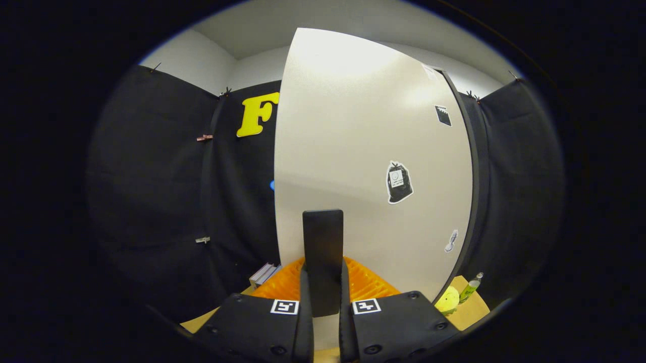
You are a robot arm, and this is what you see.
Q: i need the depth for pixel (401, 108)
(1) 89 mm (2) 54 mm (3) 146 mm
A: (3)
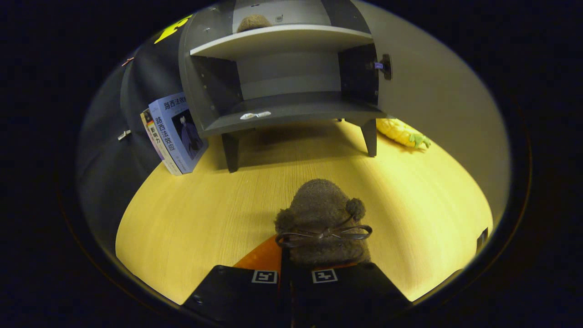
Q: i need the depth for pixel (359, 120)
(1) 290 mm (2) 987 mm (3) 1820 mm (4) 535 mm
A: (1)
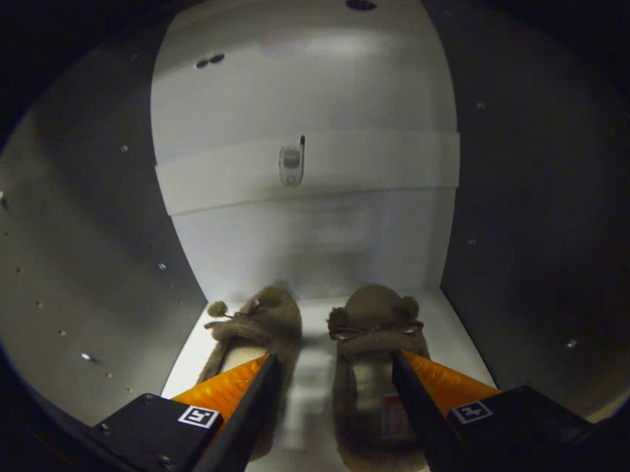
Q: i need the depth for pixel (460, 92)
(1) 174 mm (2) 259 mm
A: (1)
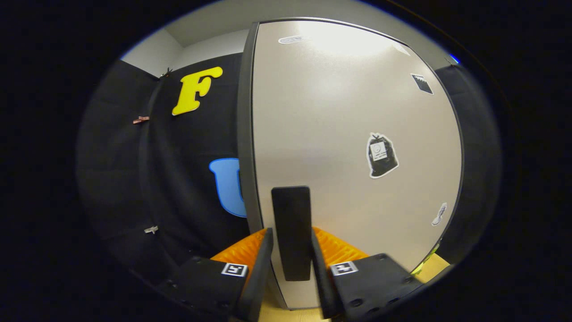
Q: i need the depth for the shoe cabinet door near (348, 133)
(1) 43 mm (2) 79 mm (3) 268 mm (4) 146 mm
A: (4)
